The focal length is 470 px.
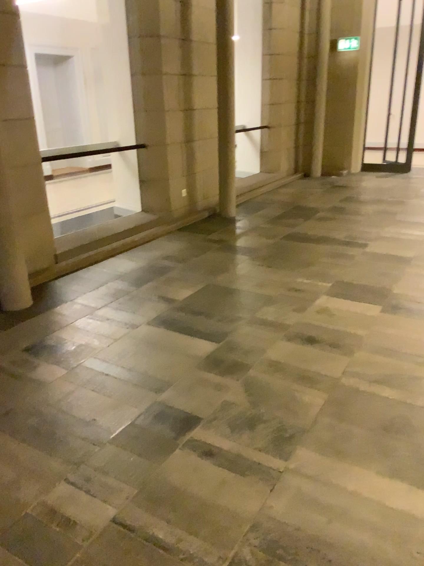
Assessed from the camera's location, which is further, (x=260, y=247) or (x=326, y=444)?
(x=260, y=247)

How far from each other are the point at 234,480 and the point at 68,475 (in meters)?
0.68

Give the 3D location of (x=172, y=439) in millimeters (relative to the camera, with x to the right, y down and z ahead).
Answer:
(-175, 737, 2115)

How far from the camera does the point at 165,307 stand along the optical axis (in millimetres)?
3480

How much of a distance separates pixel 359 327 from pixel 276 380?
0.87 meters

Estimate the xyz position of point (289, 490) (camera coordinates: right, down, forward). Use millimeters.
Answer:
(304, 832, 1820)

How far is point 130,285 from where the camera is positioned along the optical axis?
3.89 meters

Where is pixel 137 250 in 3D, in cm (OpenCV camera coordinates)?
(-76, -28, 479)

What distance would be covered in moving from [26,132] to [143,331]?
1677 millimetres

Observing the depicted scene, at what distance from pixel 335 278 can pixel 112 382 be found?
7.11 feet

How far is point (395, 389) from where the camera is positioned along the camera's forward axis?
8.02ft

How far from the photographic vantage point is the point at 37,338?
305cm

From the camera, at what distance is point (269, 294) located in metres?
3.67

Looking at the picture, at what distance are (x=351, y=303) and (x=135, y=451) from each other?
2.05 meters

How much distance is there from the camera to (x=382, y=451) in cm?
202

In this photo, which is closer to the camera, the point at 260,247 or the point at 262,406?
the point at 262,406

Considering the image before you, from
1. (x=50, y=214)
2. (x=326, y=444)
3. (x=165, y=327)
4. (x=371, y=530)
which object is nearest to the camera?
(x=371, y=530)

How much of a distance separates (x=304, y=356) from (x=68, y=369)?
138cm

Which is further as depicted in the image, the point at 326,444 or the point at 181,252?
the point at 181,252

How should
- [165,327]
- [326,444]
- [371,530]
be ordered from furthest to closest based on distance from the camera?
1. [165,327]
2. [326,444]
3. [371,530]

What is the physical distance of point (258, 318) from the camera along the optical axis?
3.28 m

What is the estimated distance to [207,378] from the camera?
260 cm

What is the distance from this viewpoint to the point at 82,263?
4.37 m
